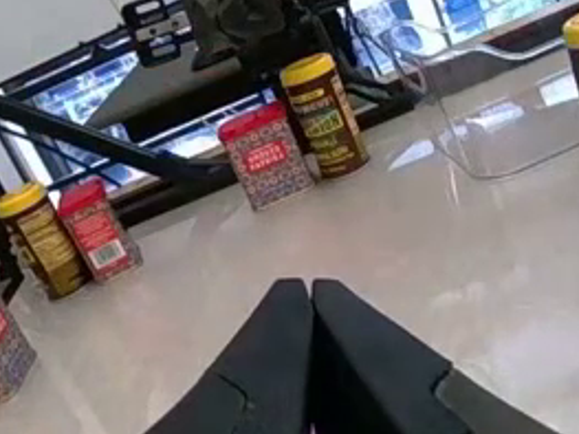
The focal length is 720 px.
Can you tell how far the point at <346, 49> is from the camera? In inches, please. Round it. 36 inches
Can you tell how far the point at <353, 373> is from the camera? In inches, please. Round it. 3 inches
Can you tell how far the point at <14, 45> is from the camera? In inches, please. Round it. 132 inches
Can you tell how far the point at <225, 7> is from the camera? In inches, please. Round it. 21 inches
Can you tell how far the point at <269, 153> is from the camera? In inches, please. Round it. 26 inches
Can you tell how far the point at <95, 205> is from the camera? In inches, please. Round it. 25 inches
